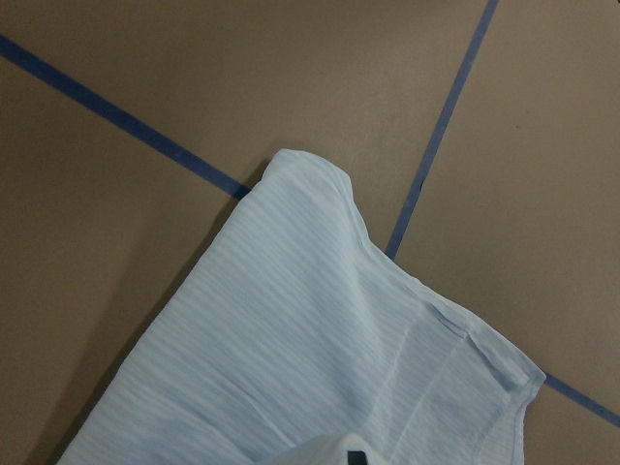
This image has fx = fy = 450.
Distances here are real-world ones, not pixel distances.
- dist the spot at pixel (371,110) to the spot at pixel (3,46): 23.4 centimetres.
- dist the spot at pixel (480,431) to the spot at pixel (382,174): 22.1 centimetres.
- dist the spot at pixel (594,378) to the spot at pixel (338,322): 28.5 centimetres.
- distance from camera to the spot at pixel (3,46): 24.3 centimetres.
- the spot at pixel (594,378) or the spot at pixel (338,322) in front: The spot at pixel (338,322).
